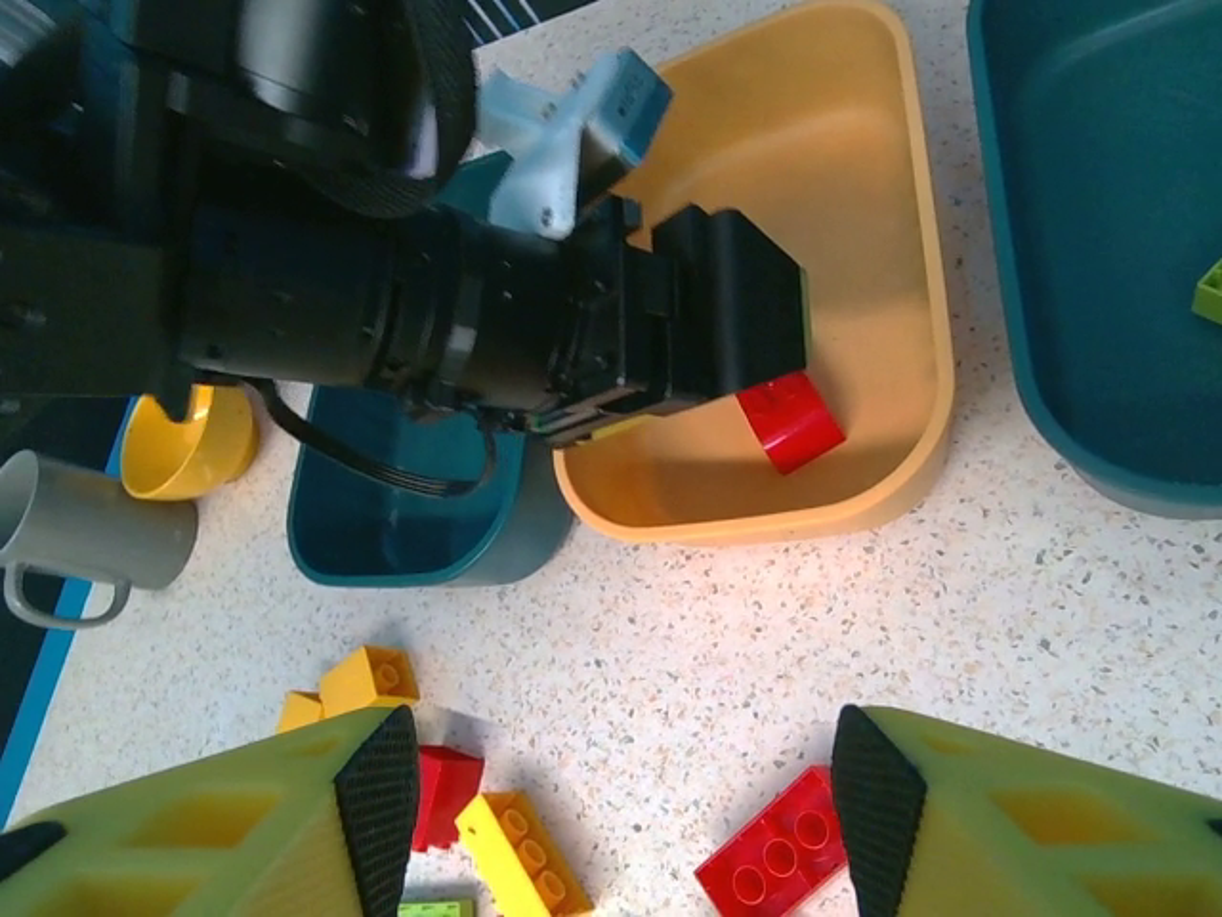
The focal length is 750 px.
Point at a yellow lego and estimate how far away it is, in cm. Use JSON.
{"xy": [514, 856], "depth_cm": 31.5}
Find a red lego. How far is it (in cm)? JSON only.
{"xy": [774, 870], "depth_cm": 27.0}
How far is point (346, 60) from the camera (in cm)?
15.8
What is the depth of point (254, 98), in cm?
15.5
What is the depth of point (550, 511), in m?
0.36
